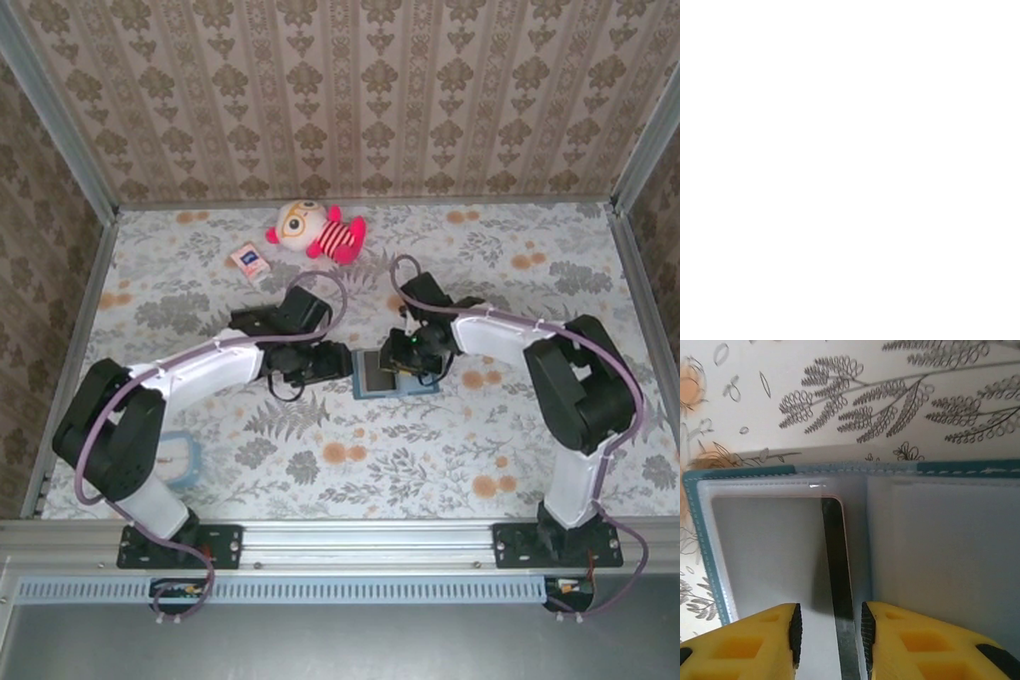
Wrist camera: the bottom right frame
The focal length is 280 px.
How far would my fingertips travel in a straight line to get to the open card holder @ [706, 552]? 0.064 meters
